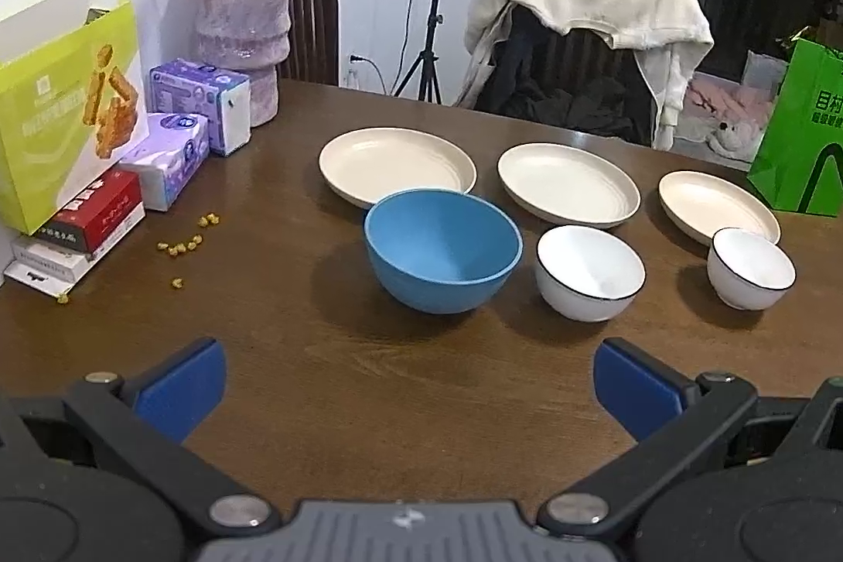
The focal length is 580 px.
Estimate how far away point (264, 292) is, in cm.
56.6
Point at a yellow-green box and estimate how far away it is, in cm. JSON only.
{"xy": [52, 114], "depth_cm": 48.3}
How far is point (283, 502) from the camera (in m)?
0.381
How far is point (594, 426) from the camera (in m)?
0.469
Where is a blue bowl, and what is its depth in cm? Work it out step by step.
Pixel: (442, 250)
Opposite edges: (366, 251), (522, 251)
Span in the image = 522 - 366 = 156 px
Real span ≈ 15.4 cm
Depth = focal length * real span / span in the image = 580 * 15.4 / 156 = 57.3 cm
